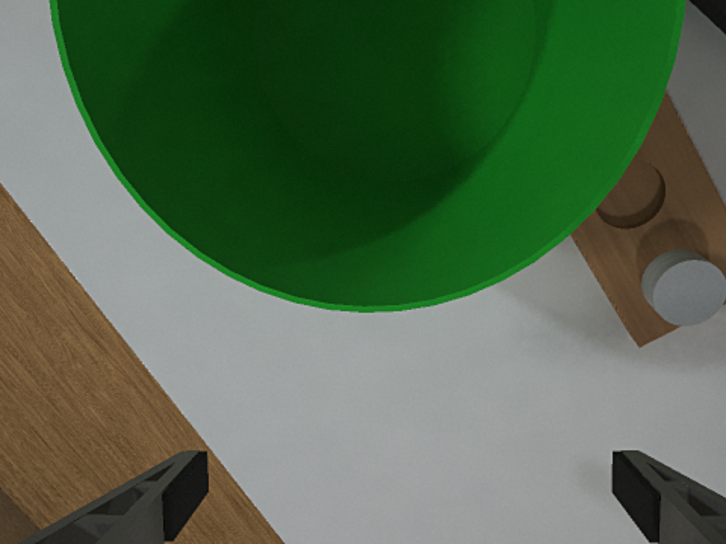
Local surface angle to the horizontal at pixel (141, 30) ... 88 degrees
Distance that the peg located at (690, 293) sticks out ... 0.5 inches
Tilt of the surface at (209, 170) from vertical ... 2 degrees
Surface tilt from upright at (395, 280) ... 1 degree
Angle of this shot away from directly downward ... 20 degrees
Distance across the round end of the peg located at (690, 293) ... 1.1 inches
